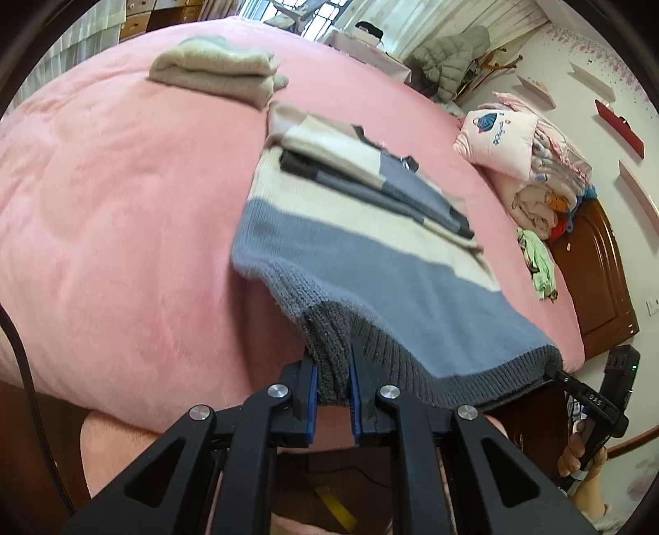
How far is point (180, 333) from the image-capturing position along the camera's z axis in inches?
5.97

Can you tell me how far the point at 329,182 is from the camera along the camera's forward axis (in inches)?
11.64

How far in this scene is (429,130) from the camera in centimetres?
82.9

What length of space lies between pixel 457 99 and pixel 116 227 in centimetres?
273.8

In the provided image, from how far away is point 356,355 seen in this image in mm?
101

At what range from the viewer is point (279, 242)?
0.218m

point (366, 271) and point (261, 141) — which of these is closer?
point (366, 271)

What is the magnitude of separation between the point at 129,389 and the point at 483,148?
4.062ft

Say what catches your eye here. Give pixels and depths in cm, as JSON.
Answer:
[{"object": "sweater", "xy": [330, 358], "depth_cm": 10.4}, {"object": "pink bed", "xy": [124, 206], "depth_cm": 16.1}, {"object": "folded sleeves", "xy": [371, 181], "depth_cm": 31.8}]

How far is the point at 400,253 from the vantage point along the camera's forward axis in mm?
303

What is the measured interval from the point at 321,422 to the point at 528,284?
0.781 meters

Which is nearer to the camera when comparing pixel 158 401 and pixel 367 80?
pixel 158 401

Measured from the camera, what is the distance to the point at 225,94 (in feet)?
0.993

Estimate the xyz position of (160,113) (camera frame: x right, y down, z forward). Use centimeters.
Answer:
(-22.0, -21.6, 22.2)

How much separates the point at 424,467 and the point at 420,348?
0.210 meters

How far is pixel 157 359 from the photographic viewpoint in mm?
136

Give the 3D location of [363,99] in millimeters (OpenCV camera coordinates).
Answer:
(106, -534, 609)

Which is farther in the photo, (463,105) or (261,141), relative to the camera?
(463,105)
